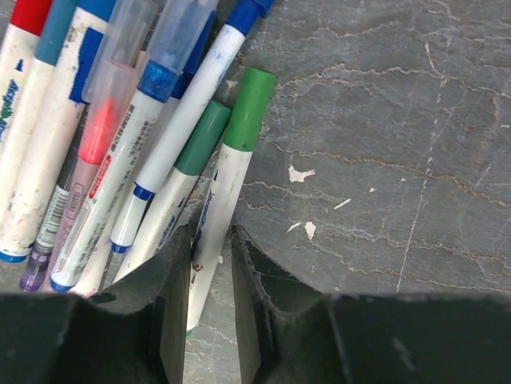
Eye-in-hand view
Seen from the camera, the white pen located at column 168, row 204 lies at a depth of 141 millimetres.
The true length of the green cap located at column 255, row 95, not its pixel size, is 30 millimetres.
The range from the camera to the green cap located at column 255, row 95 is 128 millimetres.
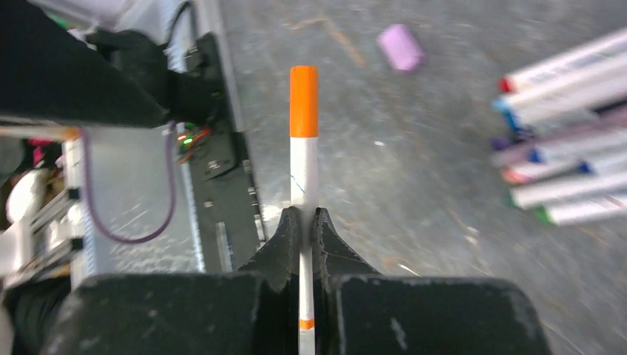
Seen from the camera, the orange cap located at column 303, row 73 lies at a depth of 130 millimetres.
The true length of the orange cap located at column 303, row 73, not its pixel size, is 29 millimetres.
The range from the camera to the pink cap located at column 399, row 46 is 269 millimetres.
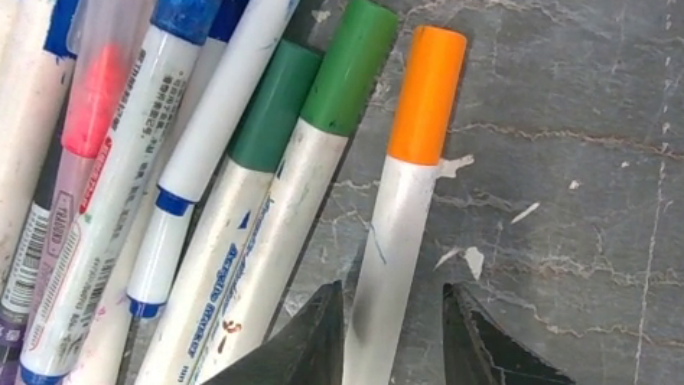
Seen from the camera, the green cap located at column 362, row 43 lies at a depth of 138 millimetres.
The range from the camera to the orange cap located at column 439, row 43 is 138 millimetres.
